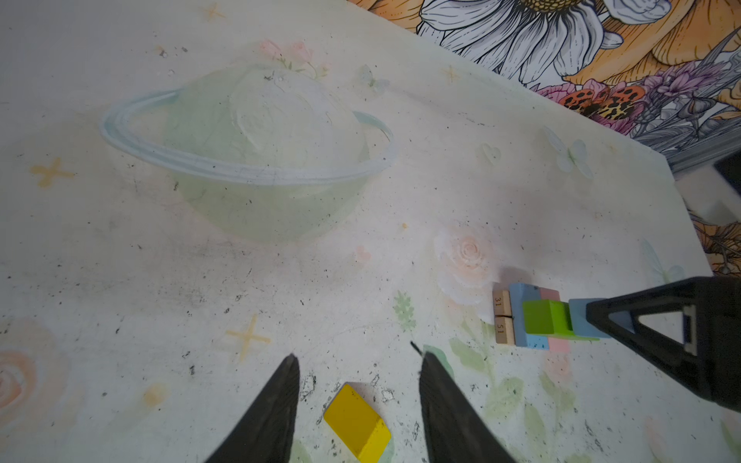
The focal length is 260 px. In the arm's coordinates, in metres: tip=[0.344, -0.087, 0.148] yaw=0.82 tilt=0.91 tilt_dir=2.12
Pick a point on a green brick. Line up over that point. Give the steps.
Green brick: pixel (546, 314)
Spot straight below the gripper: (304, 356)
Error right in the image ≈ 0.213 m
Error up in the image ≈ 0.030 m
Image right, in the arm's axes = (cos(yaw), sin(yaw)) = (cos(0.82), sin(0.82)) = (0.682, 0.731)
Image up, in the arm's axes = (-sin(yaw), cos(yaw)) = (-0.731, 0.682)
Move = error right * image right + error up * image up = 0.213 * (0.682, 0.731) + 0.030 * (-0.731, 0.682) = (0.123, 0.176) m
Goal = tip + move = (0.344, -0.087) + (0.123, 0.176) = (0.467, 0.089) m
Length of the move = sqrt(0.123^2 + 0.176^2) = 0.215 m
Lined up to begin with (within 0.02 m)? 0.215 >= 0.02, so no
